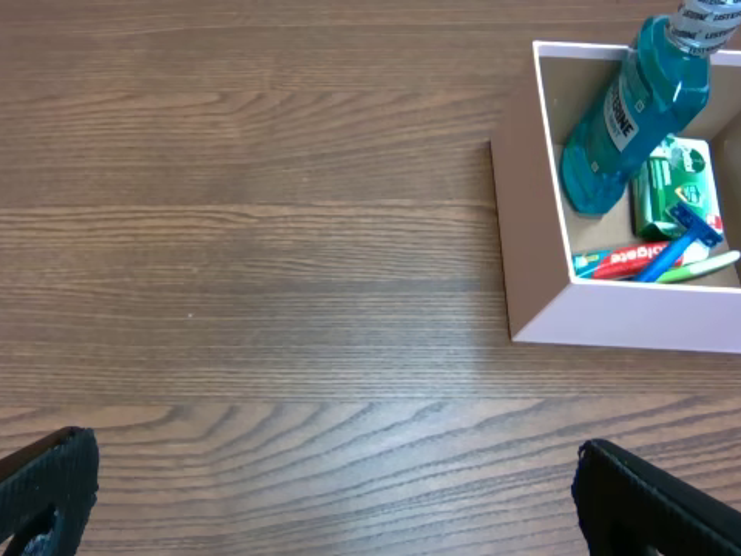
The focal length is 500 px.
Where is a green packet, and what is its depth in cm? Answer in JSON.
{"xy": [673, 179], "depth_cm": 38.5}
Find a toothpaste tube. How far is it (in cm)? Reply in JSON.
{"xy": [607, 263], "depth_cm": 36.7}
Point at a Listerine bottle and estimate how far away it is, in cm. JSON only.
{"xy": [652, 99], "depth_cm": 30.3}
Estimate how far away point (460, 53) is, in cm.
48.3
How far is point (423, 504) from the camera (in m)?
0.314
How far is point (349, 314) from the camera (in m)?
0.367
